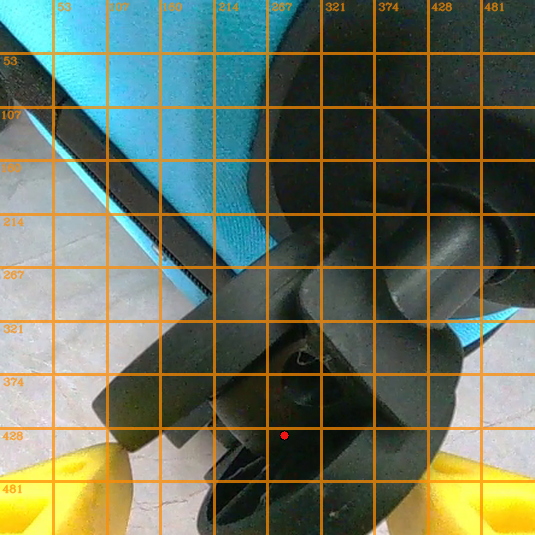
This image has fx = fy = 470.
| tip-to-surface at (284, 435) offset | Right: 5 mm, up: 13 mm, back: 5 mm. |
